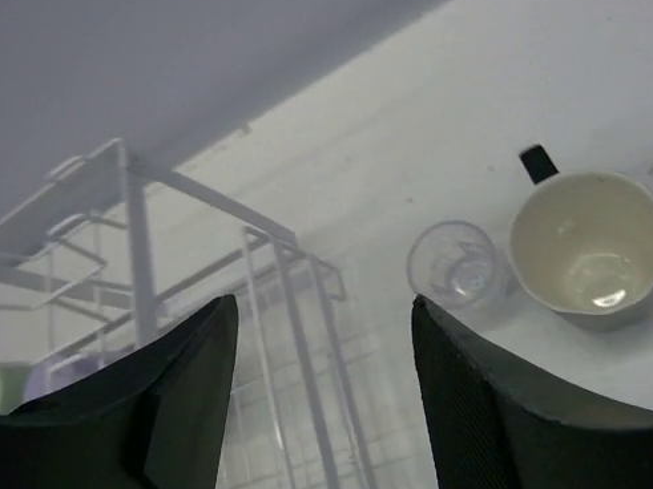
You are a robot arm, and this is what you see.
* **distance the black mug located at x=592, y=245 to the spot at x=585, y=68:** 17 cm
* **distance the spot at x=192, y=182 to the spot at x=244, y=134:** 29 cm
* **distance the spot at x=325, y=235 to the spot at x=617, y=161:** 25 cm
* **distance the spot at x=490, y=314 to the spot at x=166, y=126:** 45 cm
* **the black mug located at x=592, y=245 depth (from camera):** 34 cm
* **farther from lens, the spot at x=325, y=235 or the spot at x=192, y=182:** the spot at x=325, y=235
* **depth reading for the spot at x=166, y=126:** 64 cm
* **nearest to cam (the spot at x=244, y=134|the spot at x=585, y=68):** the spot at x=585, y=68
